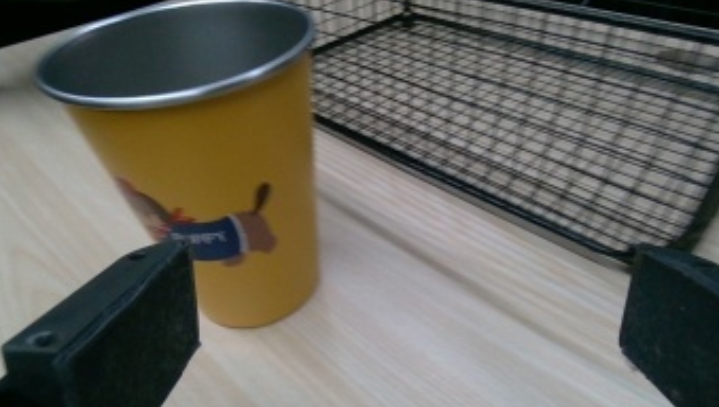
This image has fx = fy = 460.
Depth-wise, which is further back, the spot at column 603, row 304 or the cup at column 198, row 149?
the spot at column 603, row 304

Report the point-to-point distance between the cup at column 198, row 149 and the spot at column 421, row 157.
0.175 m

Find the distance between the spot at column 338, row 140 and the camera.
0.308 m

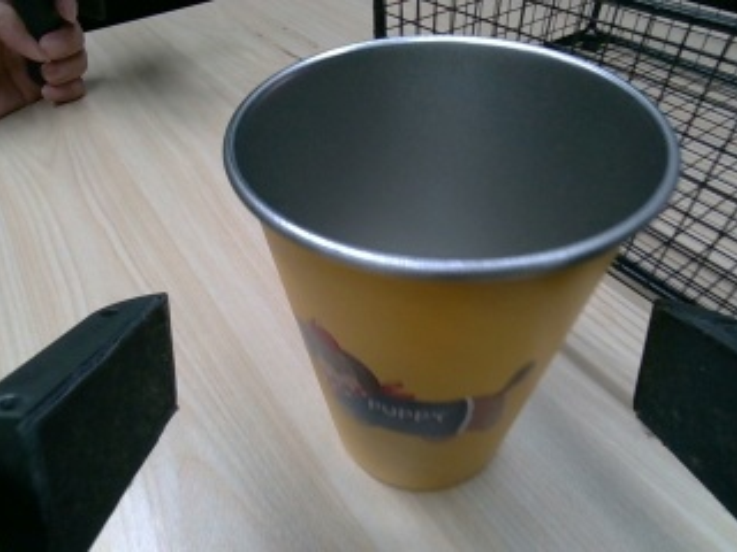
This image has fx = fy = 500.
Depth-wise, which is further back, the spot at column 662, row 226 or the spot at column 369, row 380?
the spot at column 662, row 226

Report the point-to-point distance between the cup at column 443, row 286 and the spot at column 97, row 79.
0.404 m

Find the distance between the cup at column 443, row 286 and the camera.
0.075 m

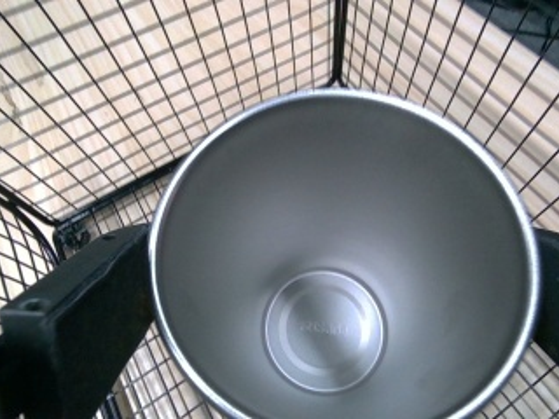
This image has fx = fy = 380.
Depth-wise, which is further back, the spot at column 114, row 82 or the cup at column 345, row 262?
the spot at column 114, row 82

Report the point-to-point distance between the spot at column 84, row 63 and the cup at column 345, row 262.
0.281 m

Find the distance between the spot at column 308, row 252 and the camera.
0.110 m

